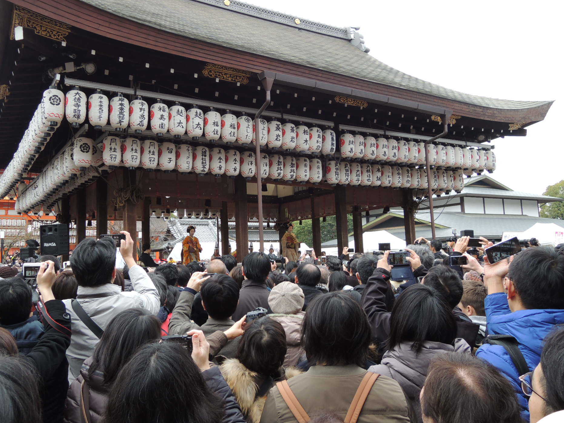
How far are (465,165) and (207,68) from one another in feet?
28.8

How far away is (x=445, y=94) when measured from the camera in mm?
12776

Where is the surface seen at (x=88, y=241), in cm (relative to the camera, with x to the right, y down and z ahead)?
(-126, 19, 271)

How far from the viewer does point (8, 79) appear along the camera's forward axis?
25.5 feet

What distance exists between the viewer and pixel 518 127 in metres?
13.5

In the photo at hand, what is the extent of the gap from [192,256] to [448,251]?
704 cm

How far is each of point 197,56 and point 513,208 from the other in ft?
91.8

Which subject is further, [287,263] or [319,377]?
[287,263]

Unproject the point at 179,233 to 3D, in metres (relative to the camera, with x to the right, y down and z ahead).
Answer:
(-7.55, 1.62, 31.10)

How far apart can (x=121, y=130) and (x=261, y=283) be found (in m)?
5.48

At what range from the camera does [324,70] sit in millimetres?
9562

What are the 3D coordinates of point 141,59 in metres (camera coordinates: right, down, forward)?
(-2.55, -2.77, 7.58)

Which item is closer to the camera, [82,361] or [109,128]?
[82,361]

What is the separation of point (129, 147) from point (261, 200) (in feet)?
9.24

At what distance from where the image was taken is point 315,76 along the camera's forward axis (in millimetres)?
9437

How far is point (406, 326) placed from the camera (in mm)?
2261

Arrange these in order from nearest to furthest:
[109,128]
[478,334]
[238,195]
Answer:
[478,334]
[109,128]
[238,195]

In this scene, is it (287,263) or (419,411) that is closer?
(419,411)

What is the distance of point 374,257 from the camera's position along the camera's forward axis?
4699 millimetres

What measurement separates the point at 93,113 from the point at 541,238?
14709mm

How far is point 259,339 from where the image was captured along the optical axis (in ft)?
7.14

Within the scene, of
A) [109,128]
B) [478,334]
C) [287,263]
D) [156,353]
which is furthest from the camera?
[109,128]

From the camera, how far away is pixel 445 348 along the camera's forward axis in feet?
7.28
